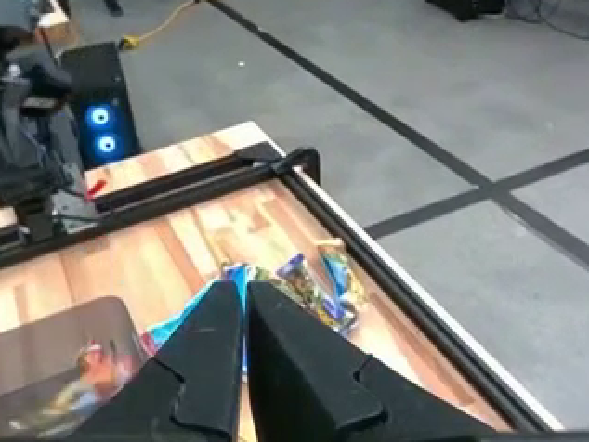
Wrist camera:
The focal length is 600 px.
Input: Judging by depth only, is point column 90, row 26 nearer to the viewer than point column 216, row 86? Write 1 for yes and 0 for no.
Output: 0
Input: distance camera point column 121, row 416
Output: 0.2 feet
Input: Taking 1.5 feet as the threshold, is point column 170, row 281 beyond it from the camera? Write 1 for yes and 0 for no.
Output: 1
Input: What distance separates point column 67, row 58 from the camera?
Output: 7.4 feet
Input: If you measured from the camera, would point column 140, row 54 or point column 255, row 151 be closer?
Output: point column 255, row 151
